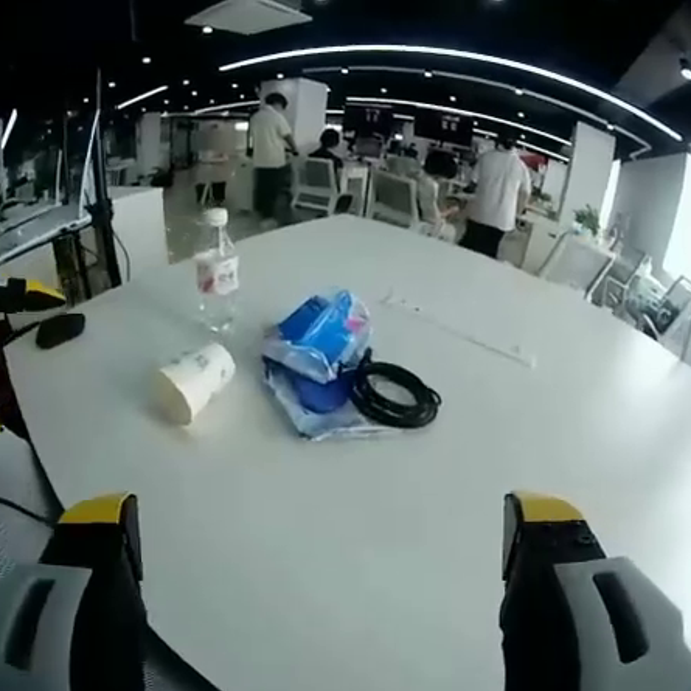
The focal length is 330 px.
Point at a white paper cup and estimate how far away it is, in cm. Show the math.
Location: (194, 379)
Endpoints: (171, 361), (212, 398)
Span in pixels = √((212 - 171)² + (398 - 361)²) = 55 px
Actual span ≈ 5.6 cm
Depth = focal length · actual span / span in pixels = 330 · 5.6 / 55 = 33.6 cm
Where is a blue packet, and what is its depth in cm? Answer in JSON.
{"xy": [319, 336], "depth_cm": 39.1}
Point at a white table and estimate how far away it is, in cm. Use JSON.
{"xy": [440, 550], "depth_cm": 23.3}
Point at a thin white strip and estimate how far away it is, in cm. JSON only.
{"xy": [463, 333], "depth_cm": 52.8}
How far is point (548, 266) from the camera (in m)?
1.233
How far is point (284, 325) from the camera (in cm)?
42.5
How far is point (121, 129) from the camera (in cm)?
365.5
